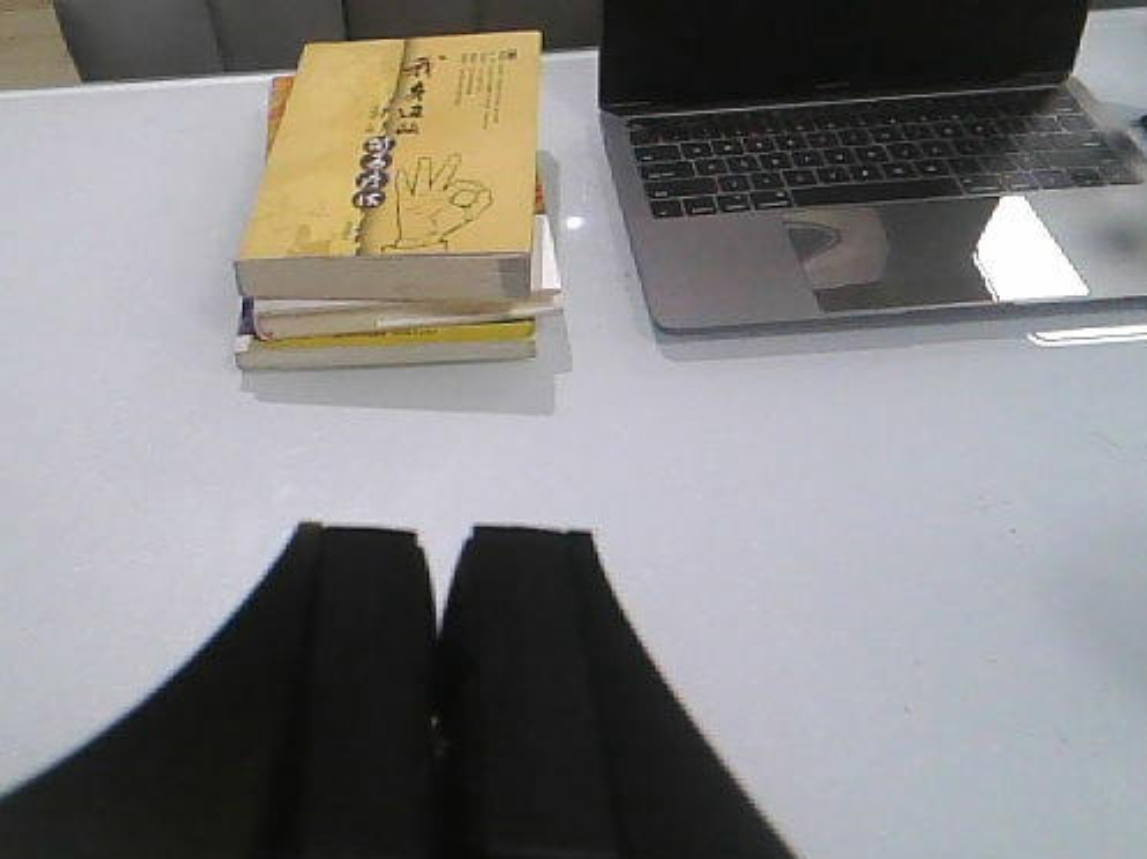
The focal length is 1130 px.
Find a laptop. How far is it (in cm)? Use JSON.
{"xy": [850, 130], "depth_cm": 69.3}
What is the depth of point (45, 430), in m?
0.56
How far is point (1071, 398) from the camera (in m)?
0.54
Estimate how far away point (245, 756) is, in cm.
7.4
